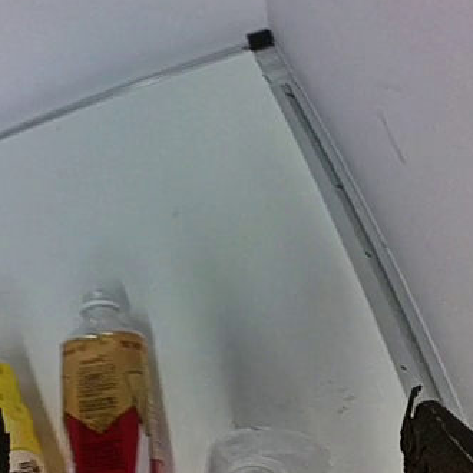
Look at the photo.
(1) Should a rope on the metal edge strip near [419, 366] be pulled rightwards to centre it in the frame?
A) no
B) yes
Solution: A
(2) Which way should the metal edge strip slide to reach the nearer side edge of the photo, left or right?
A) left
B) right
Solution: B
